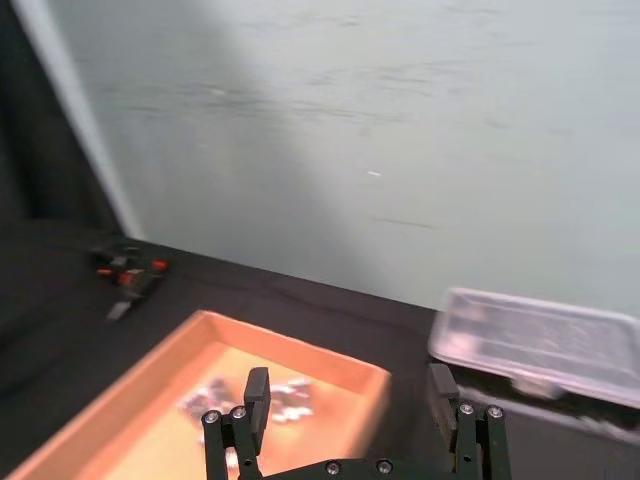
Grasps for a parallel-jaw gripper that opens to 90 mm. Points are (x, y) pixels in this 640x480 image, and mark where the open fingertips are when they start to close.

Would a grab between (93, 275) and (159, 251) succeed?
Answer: Yes

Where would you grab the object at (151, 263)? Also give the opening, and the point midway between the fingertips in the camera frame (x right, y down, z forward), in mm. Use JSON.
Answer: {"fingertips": [[96, 279], [160, 251]], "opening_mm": 89, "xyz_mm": [-264, 34, 546]}

